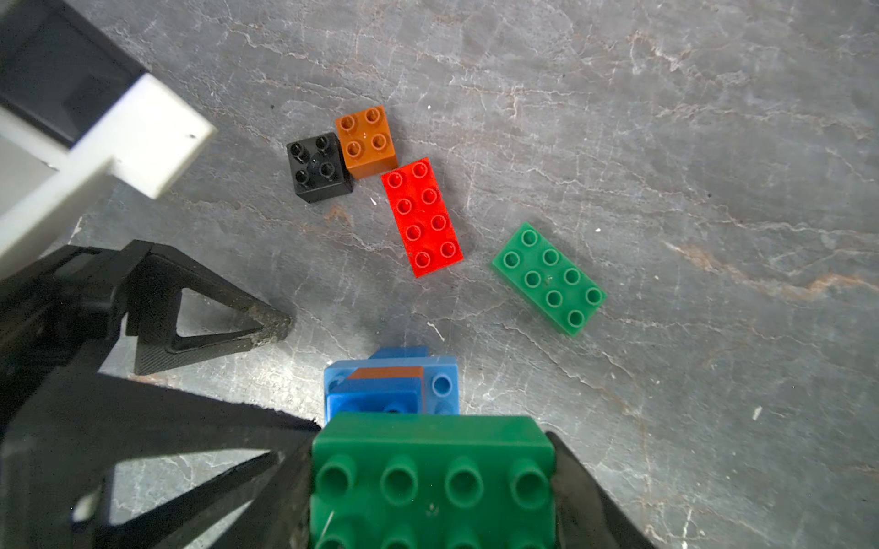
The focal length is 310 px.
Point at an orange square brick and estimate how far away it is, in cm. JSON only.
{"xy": [365, 139], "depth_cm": 19.2}
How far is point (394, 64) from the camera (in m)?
0.215
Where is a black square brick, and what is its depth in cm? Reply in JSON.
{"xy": [317, 165], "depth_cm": 19.4}
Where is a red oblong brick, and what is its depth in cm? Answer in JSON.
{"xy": [422, 215], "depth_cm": 18.8}
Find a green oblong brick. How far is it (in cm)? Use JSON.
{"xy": [550, 278], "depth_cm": 18.2}
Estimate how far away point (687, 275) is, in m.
0.200
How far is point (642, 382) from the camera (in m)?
0.197
